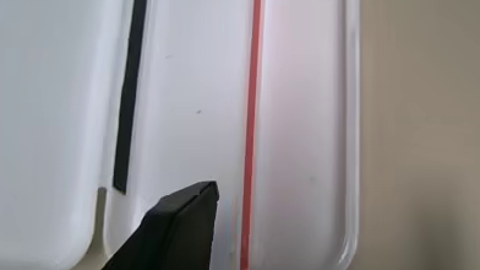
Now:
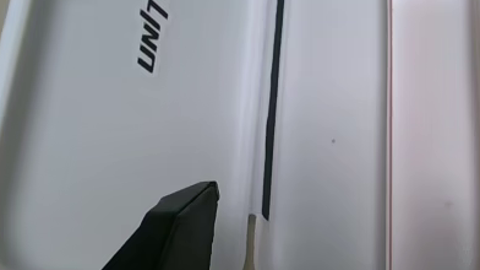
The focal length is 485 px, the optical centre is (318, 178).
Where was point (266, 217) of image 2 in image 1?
[121, 191]
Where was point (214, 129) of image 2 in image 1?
[61, 98]
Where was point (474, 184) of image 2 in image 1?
[335, 158]
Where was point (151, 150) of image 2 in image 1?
out of view
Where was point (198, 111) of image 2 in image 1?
[40, 78]
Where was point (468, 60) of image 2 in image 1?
[338, 31]
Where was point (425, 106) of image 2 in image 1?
[293, 77]
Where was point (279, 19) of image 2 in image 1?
out of view
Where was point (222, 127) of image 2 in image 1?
[71, 95]
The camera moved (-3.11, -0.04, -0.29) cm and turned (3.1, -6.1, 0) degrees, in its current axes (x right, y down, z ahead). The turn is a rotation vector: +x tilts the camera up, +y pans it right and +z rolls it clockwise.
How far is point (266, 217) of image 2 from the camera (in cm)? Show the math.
In image 1: (121, 191)
Lens distortion: small
With the camera's turn undone = (121, 191) rotated by (-3.1, 6.1, 0) degrees = (178, 216)
Disparity in x = 178 − 266 = -88 px
Pixels from centre = 178 − 318 = -140 px
Depth = (focal length × move right − pixels from centre × move ahead) / disparity = (485 × (-3.11) − (-140) × (-0.29)) / (-88) = (-1508.35 − 40.6) / (-88) = -1548.95 / (-88) = 17.6 cm
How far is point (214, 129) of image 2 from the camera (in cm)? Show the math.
In image 1: (61, 98)
Lens distortion: small
With the camera's turn undone = (61, 98) rotated by (-3.1, 6.1, 0) degrees = (125, 128)
Disparity in x = 125 − 214 = -89 px
Pixels from centre = 125 − 318 = -193 px
Depth = (focal length × move right − pixels from centre × move ahead) / disparity = (485 × (-3.11) − (-193) × (-0.29)) / (-89) = (-1508.35 − 55.97) / (-89) = -1564.32 / (-89) = 17.6 cm
